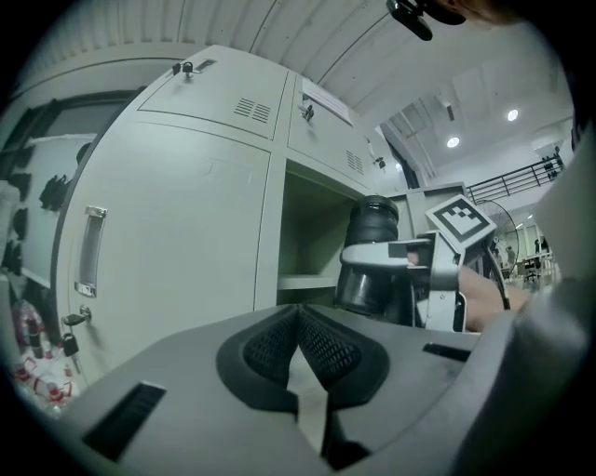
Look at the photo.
point (168, 208) camera depth	13.3 cm
distance from camera to point (228, 139)	18.6 cm
the bottle near (371, 287) depth estimate	14.9 cm
point (411, 253) depth estimate	12.7 cm
point (325, 281) camera depth	30.0 cm
point (423, 176) camera depth	468.5 cm
point (307, 114) observed depth	27.5 cm
